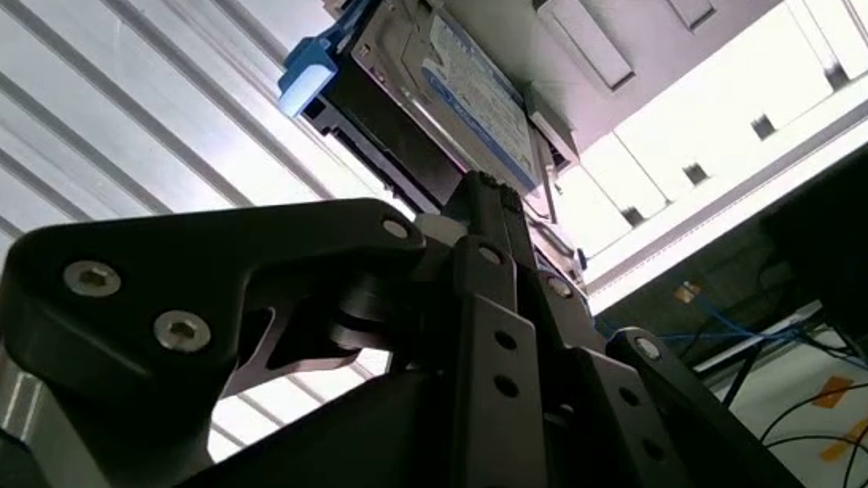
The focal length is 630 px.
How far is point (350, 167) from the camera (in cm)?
34.4
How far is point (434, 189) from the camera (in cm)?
17.6
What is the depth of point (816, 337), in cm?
122.3
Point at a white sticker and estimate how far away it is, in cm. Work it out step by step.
Location: (466, 80)
Edges: (431, 39), (533, 157)
Size in the image = √((533 - 431)² + (157 - 39)²) = 156 px
Real size ≈ 5.8 cm
Depth = focal length × real size / size in the image = 630 × 5.8 / 156 = 23.4 cm
